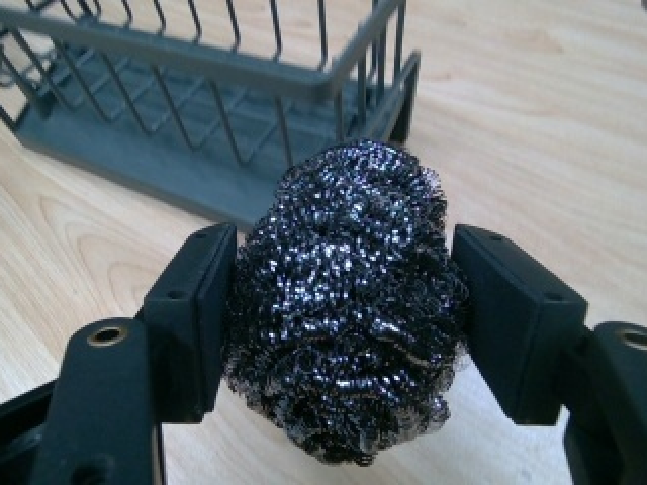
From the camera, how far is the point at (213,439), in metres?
0.17 metres
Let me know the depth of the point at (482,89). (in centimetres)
27 centimetres
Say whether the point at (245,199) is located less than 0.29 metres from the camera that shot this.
yes
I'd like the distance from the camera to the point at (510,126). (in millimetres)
253 millimetres
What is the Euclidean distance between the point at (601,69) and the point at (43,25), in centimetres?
30 centimetres
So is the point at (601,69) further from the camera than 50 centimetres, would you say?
no
